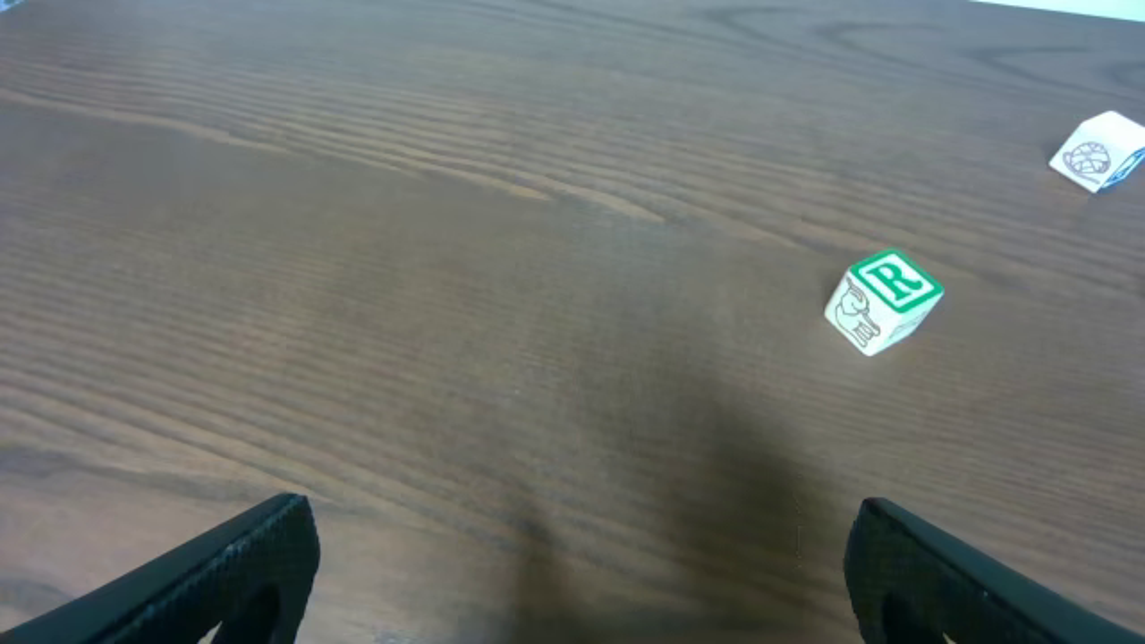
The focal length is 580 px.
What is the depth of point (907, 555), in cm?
7.9
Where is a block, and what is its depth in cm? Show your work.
Location: (888, 294)
Edges: (849, 339), (913, 262)
Size in pixels = √((913 - 849)² + (339 - 262)²) = 100 px
Actual size ≈ 4.2 cm
Distance from the camera = focal length × actual size / size in pixels = 580 × 4.2 / 100 = 24.4 cm
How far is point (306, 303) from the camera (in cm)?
26.5
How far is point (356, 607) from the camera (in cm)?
18.9
